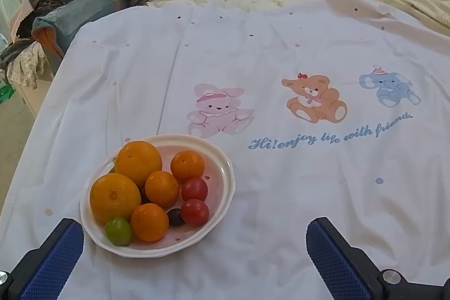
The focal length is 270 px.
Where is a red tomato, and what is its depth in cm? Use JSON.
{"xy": [194, 211], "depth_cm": 28.6}
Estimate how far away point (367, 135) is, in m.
0.333
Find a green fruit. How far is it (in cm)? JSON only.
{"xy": [118, 231], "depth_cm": 27.2}
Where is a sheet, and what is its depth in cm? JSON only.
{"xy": [385, 127], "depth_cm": 33.1}
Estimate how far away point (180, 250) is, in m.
0.276
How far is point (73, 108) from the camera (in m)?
0.472
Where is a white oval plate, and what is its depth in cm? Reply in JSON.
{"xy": [218, 175], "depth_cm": 33.6}
